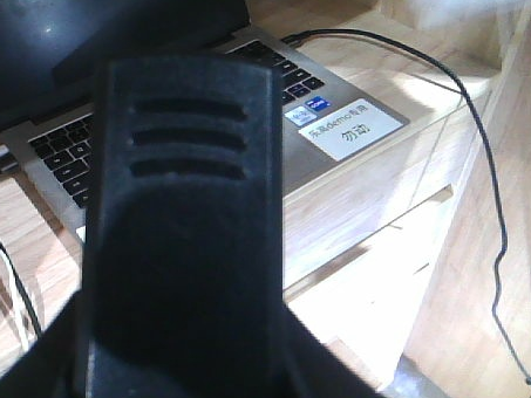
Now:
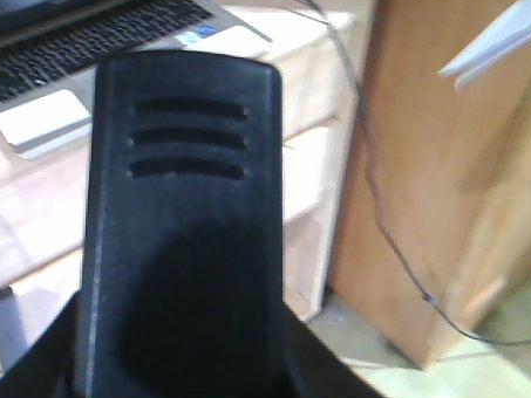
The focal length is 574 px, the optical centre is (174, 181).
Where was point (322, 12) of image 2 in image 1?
[454, 77]
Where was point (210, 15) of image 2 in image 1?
[319, 83]
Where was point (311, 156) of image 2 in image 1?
[417, 234]
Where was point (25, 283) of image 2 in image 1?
out of view
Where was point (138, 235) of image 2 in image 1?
moved
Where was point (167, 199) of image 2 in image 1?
moved
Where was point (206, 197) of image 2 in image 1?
moved
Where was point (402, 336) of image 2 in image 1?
out of view
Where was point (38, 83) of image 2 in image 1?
hidden
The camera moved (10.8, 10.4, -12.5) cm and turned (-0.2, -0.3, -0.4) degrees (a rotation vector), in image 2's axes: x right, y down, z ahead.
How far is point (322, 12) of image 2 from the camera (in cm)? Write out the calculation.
Same point in image 1: (454, 77)
Lens distortion: small
With the camera's turn undone = (454, 77) rotated by (0.2, 0.3, 0.4) degrees = (459, 77)
Disparity in x = 459 − 322 = 137 px
Pixels from centre = 459 − 174 = 285 px
Depth = (focal length × move right − pixels from centre × move ahead) / disparity = (574 × 10.8 − 285 × (-12.5)) / 137 = (6199.2 − (-3562.5)) / 137 = 9761.7 / 137 = 71.3 cm
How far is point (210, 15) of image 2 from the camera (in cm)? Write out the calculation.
Same point in image 1: (319, 83)
Lens distortion: small
With the camera's turn undone = (319, 83) rotated by (0.2, 0.3, 0.4) degrees = (323, 82)
Disparity in x = 323 − 210 = 113 px
Pixels from centre = 323 − 174 = 149 px
Depth = (focal length × move right − pixels from centre × move ahead) / disparity = (574 × 10.8 − 149 × (-12.5)) / 113 = (6199.2 − (-1862.5)) / 113 = 8061.7 / 113 = 71.3 cm
